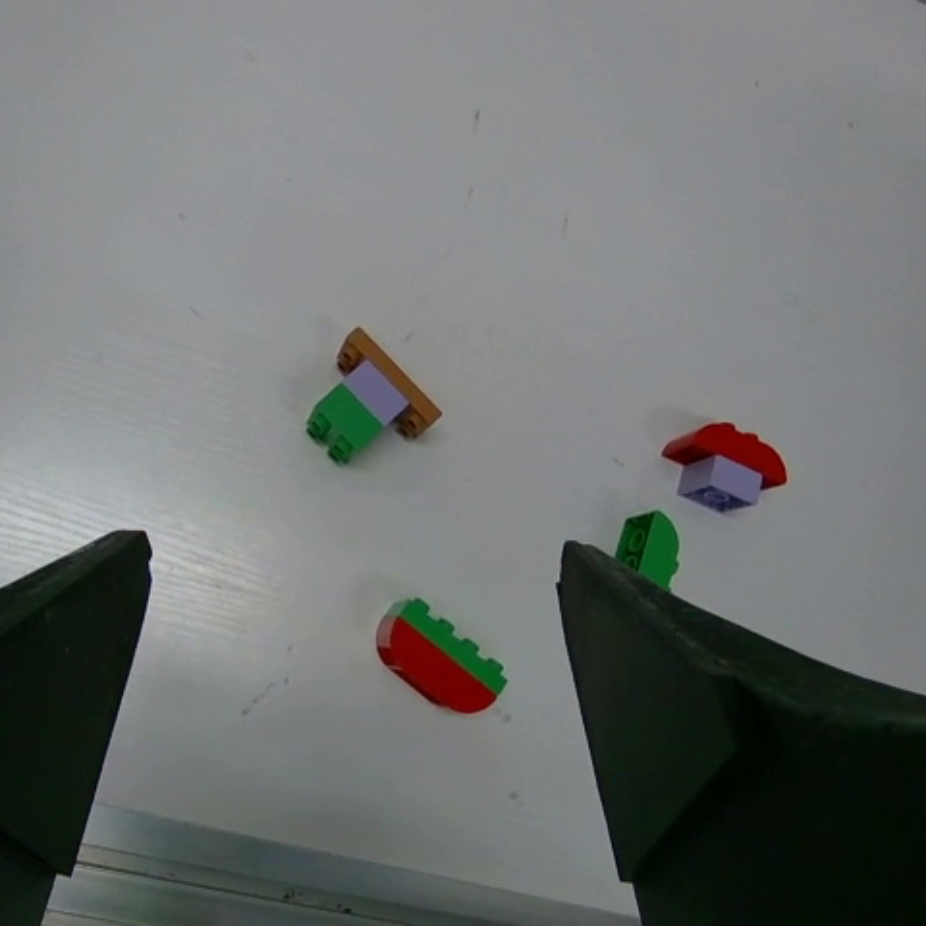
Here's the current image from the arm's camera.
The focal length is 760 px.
Input: Looking through the wrist camera, on which side of the gripper would you find the red lego brick near x=716, y=438: right or left?
Output: right
Input: Do you agree or disagree: the gripper isn't to the right of the red lego brick near x=716, y=438 in the wrist camera image.
Output: agree
